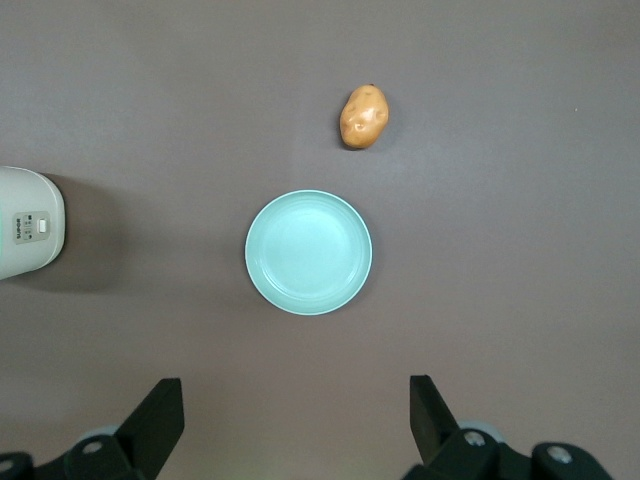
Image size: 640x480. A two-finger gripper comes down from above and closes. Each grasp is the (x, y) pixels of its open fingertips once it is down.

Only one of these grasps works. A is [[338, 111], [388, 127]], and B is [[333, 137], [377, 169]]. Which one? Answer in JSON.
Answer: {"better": "A", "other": "slips"}

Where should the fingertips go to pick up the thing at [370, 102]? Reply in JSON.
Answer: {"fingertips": [[338, 105], [388, 133]]}

